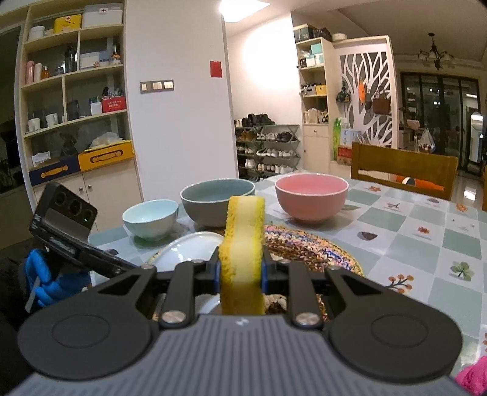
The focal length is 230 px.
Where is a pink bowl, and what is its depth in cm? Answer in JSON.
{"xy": [312, 196], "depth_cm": 39.8}
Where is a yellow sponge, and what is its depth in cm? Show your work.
Location: (243, 244)
Edges: (218, 255), (262, 255)
Size in the image = 262 - 218 = 44 px
Real size ≈ 2.3 cm
Distance = focal length × real size / size in the image = 230 × 2.3 / 44 = 12.0 cm
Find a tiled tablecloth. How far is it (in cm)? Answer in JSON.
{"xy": [426, 238], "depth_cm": 33.3}
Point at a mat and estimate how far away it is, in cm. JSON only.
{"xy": [304, 244], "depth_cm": 37.7}
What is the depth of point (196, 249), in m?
0.195
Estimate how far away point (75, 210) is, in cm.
23.7
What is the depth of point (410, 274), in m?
0.260
